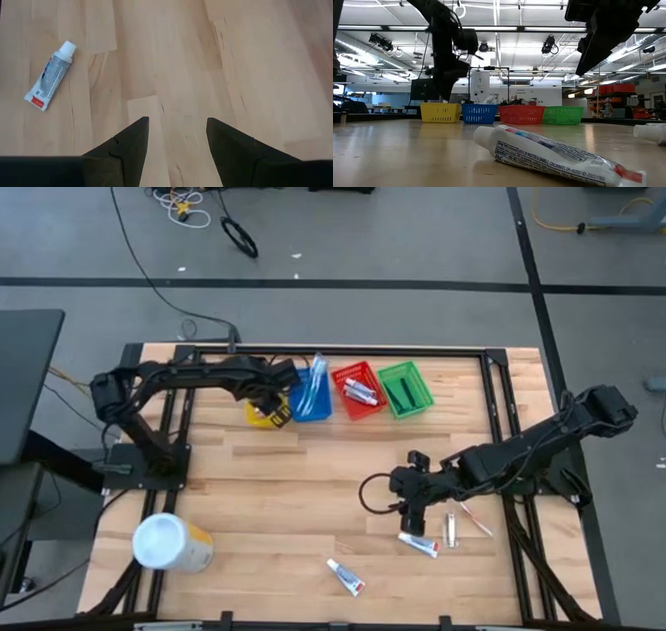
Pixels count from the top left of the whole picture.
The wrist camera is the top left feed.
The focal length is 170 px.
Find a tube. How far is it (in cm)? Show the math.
Pixel: (50, 75)
Edge pixels: (34, 105), (73, 44)
Span in the image = √((73 - 34)² + (105 - 44)²) = 72 px
Actual span ≈ 10.1 cm
Depth = focal length · actual span / span in the image = 170 · 10.1 / 72 = 23.8 cm
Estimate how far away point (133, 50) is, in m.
0.242
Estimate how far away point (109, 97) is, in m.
0.230
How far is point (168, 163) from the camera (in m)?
0.203
